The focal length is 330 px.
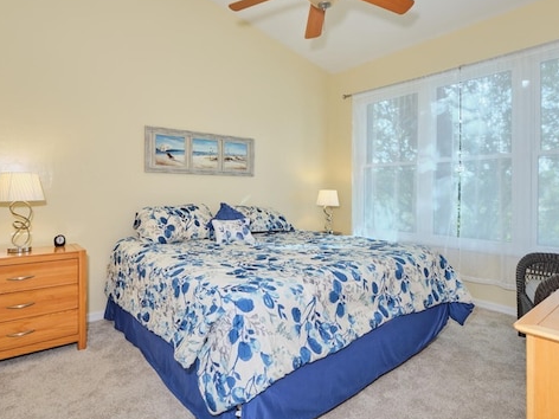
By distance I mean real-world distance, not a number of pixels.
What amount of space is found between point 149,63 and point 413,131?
2.88 metres

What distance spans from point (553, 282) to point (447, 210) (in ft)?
5.34

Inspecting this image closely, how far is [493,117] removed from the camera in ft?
10.4

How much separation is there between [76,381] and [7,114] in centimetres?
202

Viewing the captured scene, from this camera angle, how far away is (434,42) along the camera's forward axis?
3575mm

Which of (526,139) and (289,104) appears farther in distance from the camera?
(289,104)

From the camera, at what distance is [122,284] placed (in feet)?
8.34

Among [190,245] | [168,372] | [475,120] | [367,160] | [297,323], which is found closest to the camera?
[297,323]

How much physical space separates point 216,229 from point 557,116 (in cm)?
303

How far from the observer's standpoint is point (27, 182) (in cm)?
221

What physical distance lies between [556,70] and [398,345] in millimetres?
2649

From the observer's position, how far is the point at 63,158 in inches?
107

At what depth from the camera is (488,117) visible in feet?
10.5

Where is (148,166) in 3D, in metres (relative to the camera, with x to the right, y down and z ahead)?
(-1.27, -0.42, 3.17)

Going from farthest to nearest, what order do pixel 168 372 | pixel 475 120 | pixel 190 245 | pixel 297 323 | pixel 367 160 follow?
pixel 367 160 > pixel 475 120 > pixel 190 245 > pixel 168 372 > pixel 297 323

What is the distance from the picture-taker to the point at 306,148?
4.53m

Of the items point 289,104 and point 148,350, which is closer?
point 148,350

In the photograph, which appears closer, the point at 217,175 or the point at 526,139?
the point at 526,139

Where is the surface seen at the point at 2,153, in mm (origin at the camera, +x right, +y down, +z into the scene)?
(-2115, -432, 2466)

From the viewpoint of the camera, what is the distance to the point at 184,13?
3.35 m

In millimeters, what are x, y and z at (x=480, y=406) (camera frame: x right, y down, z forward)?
(1041, 1024, 1812)

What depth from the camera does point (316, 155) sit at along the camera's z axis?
4660 millimetres

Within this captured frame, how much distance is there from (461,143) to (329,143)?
179 cm
